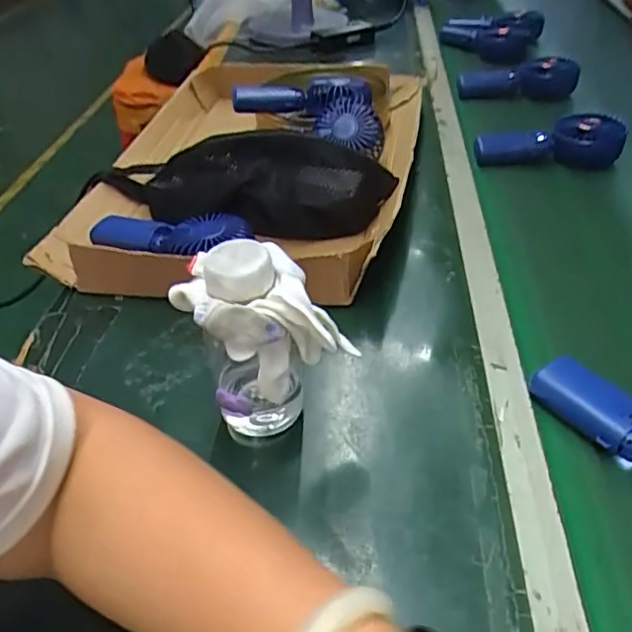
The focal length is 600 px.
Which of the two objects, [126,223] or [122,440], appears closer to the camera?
[122,440]

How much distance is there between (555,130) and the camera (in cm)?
77.6

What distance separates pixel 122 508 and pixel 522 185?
2.265 feet

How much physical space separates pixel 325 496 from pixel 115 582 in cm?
16.2

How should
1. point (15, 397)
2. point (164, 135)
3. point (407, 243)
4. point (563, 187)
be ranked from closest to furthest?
point (15, 397)
point (407, 243)
point (563, 187)
point (164, 135)

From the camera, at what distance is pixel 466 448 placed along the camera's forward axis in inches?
16.71

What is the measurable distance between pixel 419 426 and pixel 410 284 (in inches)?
7.47

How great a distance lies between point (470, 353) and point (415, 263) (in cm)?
14.6

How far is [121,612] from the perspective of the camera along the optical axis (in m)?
0.299

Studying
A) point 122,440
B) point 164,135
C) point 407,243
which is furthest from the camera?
point 164,135

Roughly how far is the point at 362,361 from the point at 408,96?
0.534 meters

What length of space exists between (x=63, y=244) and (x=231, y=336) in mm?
330

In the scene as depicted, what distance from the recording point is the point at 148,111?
129.8cm

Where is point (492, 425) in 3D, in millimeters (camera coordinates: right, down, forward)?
(130, 81, 444)

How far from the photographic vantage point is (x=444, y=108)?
863 millimetres

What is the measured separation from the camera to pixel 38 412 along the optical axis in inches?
11.26

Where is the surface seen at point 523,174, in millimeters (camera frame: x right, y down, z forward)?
(274, -187, 791)

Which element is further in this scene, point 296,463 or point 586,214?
point 586,214

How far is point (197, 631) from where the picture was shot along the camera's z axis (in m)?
0.276

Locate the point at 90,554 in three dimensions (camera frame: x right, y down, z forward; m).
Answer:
(-0.111, 0.117, 0.295)

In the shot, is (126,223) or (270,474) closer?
(270,474)

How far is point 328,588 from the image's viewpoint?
27.6cm

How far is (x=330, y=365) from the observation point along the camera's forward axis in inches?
19.78
